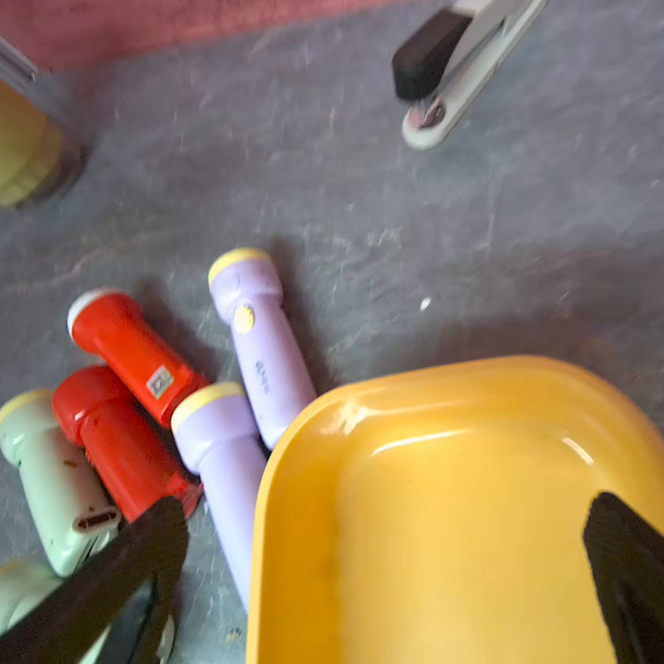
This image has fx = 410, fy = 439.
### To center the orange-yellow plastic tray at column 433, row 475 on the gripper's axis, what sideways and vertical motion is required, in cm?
right 2.5 cm, down 7.4 cm

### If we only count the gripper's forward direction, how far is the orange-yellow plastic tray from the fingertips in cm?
~7.6 cm

